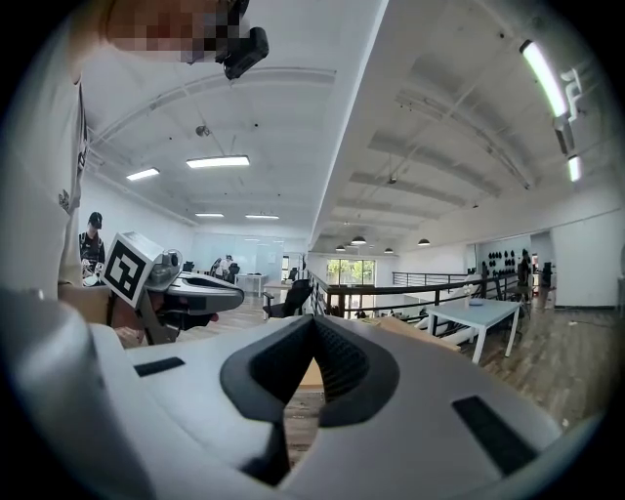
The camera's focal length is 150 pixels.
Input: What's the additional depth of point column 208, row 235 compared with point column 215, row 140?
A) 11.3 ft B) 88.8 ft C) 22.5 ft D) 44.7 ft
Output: A
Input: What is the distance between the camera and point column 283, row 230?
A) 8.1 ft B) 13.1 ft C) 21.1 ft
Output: C
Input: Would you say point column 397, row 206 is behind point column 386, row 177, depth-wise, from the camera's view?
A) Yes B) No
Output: A
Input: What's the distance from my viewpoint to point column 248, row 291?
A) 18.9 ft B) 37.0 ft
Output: A
